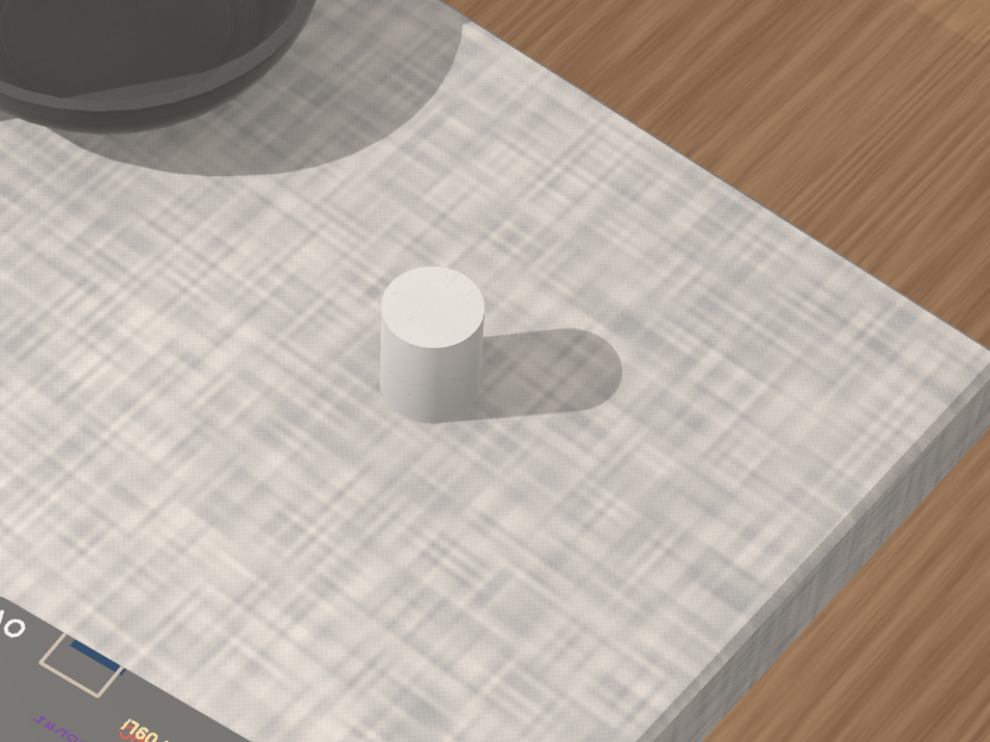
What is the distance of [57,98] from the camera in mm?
706

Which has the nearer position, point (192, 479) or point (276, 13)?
point (192, 479)

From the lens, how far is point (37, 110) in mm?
708

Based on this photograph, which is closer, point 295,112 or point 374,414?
point 374,414

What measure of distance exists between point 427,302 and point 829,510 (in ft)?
0.311

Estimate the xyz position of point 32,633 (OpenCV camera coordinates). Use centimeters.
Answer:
(-9.3, 5.3, 65.8)

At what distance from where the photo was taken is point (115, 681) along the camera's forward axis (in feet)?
2.140

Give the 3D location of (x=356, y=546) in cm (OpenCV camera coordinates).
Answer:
(-2.9, 3.6, 67.5)

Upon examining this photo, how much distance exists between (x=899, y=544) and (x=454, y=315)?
1086 millimetres

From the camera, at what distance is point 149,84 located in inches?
29.23

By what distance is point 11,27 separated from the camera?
0.751 m

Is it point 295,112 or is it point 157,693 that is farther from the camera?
point 295,112

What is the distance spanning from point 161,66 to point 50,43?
0.026 m

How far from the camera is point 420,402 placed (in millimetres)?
688

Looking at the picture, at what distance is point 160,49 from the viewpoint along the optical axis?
2.457ft

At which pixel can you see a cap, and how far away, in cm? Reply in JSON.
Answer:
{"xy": [431, 344], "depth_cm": 67.3}

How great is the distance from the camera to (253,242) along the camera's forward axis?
0.721 meters

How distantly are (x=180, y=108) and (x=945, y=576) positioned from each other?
42.23 inches
